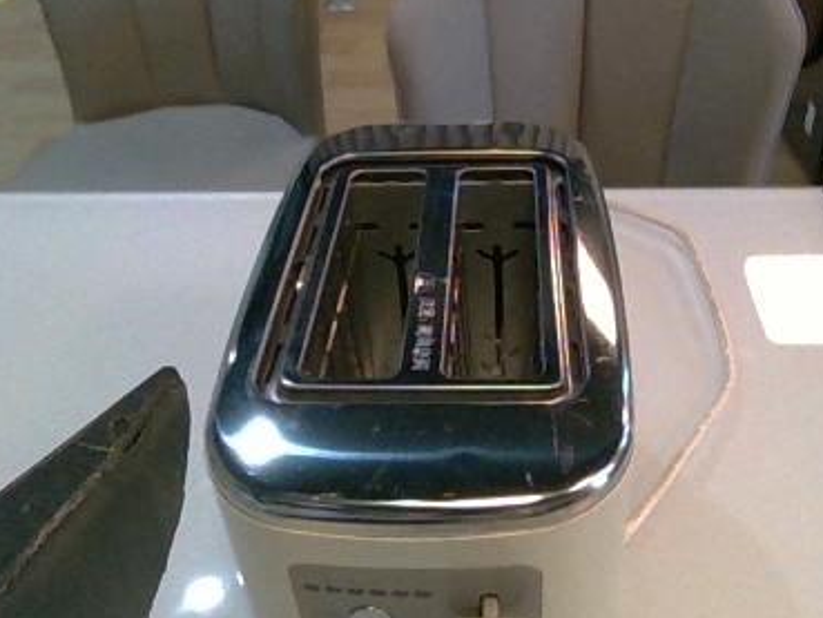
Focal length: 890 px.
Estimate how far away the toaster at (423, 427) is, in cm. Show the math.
Real size ≈ 14.1 cm
Endpoints: (208, 427), (632, 427)
Size in pixels = 632 - 208 = 424 px
Distance = focal length · real size / size in pixels = 890 · 14.1 / 424 = 29.6 cm
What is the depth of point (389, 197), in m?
0.43
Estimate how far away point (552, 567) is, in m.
0.28
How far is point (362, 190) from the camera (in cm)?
43.1
